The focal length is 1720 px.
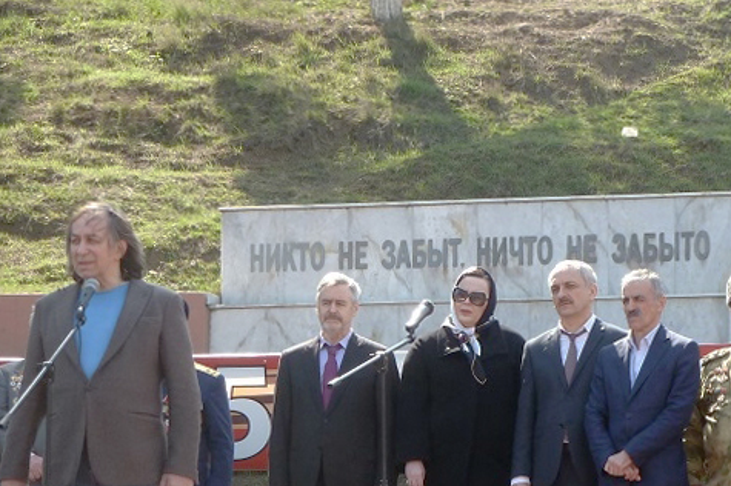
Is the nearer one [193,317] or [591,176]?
[193,317]

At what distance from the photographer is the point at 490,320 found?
774 centimetres

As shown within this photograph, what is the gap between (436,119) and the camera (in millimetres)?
20036

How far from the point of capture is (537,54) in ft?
72.0

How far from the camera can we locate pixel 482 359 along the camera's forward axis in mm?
7638

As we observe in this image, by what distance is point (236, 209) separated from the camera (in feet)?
43.4

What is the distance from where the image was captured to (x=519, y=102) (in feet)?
67.8

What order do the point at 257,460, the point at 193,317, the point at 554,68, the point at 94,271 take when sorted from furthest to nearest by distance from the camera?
the point at 554,68, the point at 193,317, the point at 257,460, the point at 94,271

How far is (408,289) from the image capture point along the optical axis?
13065mm

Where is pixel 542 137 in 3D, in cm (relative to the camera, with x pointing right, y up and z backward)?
(197, 117, -1913)

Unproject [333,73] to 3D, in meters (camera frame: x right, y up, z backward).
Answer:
(-0.40, 2.12, -21.61)

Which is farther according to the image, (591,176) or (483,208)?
(591,176)

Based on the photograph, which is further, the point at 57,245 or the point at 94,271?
the point at 57,245

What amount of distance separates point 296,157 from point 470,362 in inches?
473

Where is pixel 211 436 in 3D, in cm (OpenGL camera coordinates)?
(-69, -87, -779)

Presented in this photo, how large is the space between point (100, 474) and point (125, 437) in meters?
0.15

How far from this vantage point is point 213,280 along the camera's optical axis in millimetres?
15786

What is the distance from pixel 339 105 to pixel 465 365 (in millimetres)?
13174

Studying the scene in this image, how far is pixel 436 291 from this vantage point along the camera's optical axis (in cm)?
1296

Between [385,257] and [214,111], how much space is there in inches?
310

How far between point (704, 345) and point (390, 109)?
10.1 m

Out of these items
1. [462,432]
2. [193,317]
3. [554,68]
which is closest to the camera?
[462,432]

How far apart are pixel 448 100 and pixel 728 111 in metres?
3.34
